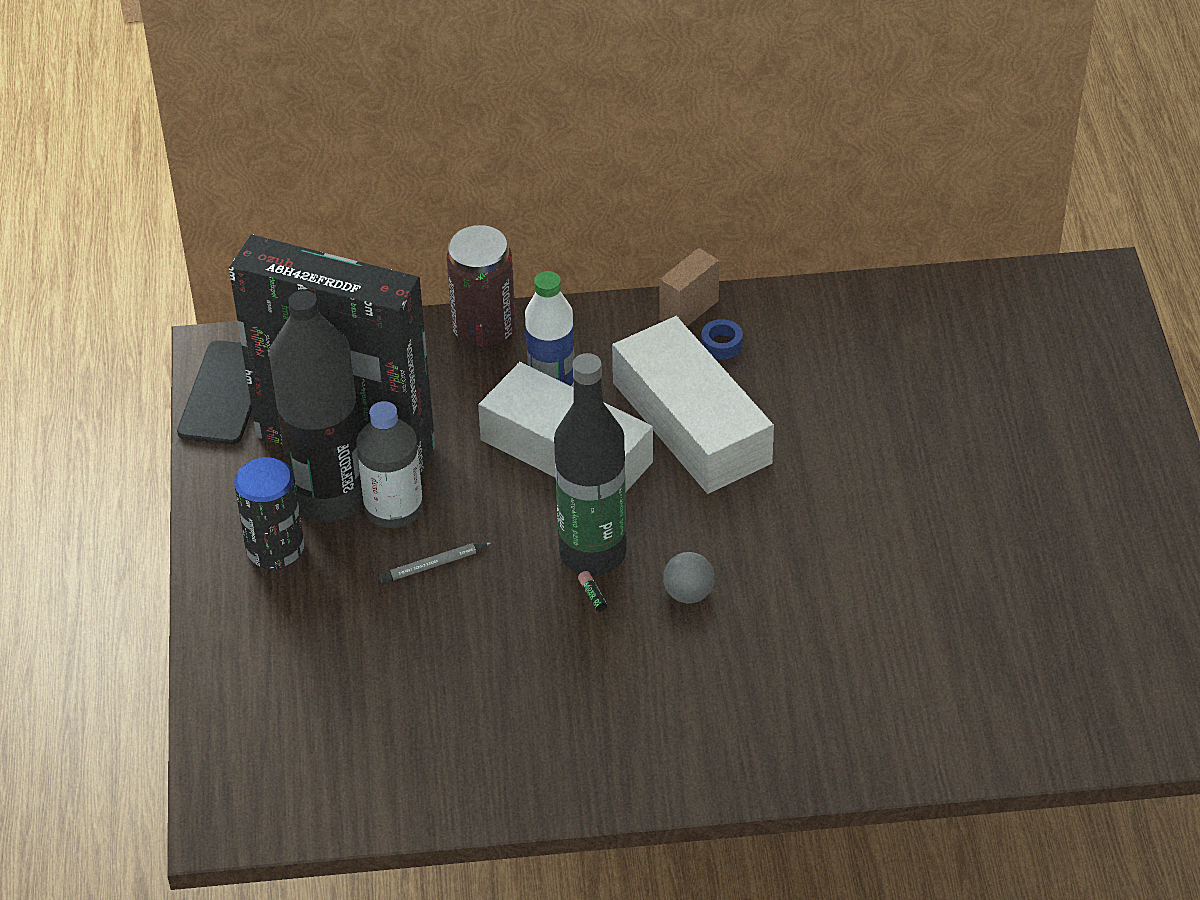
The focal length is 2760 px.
distance camera to the box at pixel x=692, y=404 - 3.17 metres
dist the phone at pixel x=218, y=397 to the box at pixel x=692, y=404 - 0.57 metres
the phone at pixel x=218, y=397 distance to camera - 3.27 metres
